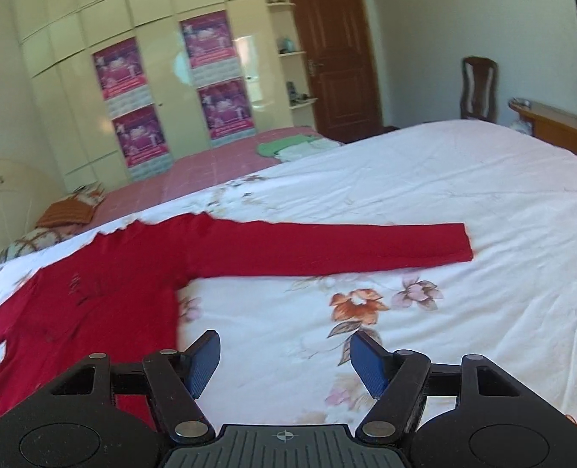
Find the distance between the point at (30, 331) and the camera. 27.7 centimetres
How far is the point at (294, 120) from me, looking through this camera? 263.7 centimetres
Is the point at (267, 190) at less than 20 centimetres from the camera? No
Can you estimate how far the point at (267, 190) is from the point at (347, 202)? 12.9 centimetres
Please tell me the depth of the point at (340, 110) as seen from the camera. 309.2 centimetres
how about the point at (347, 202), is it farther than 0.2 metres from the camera Yes
